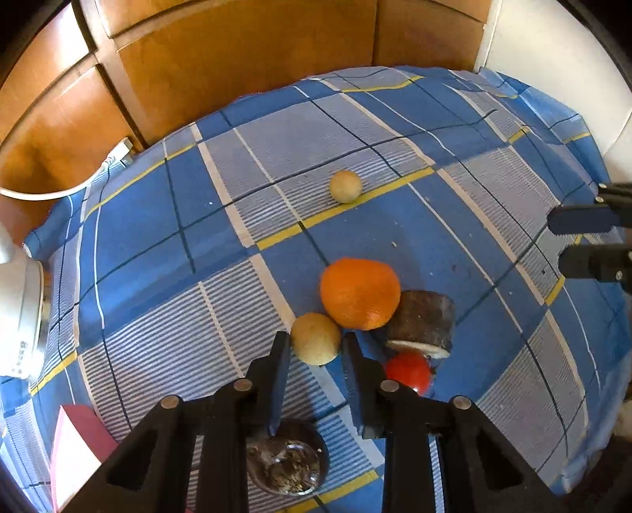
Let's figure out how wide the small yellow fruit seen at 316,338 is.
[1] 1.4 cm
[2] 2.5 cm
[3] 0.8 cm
[2] 2.5 cm
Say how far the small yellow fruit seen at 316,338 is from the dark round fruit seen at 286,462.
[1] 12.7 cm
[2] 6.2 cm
[2] 6.2 cm
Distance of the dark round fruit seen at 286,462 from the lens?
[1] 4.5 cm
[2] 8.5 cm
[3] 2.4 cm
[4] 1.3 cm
[2] 8.5 cm
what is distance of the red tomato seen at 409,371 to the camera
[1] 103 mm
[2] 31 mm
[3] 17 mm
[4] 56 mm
[1] 103 mm
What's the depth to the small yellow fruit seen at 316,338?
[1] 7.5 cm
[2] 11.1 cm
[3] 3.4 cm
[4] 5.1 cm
[2] 11.1 cm
